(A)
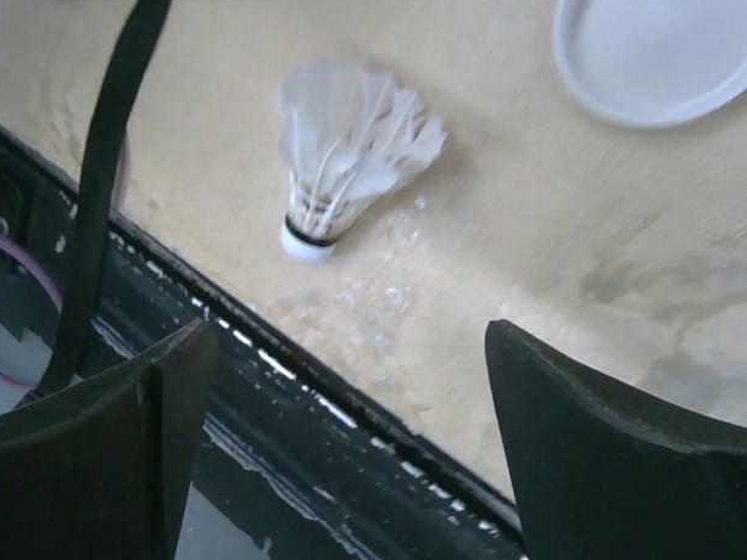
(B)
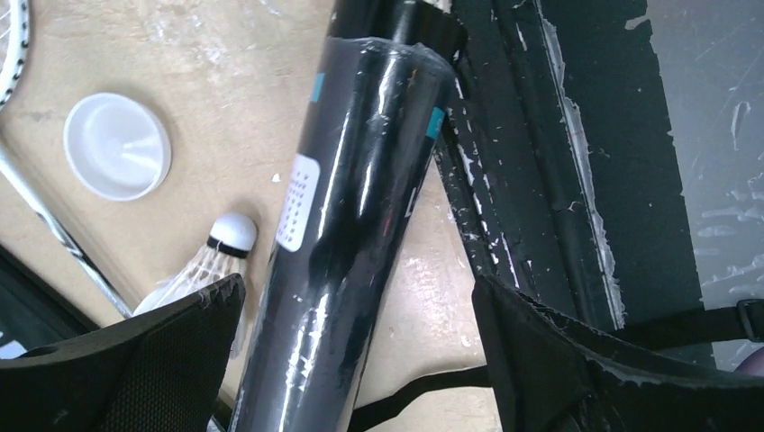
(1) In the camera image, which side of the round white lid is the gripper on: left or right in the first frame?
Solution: Left
